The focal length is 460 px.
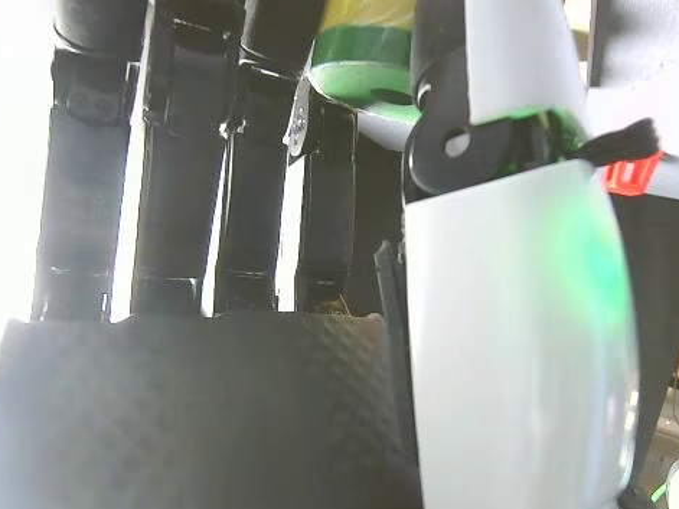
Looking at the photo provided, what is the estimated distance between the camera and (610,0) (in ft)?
0.621

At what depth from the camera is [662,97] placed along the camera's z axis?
0.280 m

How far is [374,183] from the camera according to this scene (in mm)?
705

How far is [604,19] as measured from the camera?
8.07 inches

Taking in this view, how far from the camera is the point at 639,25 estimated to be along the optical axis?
0.203 meters
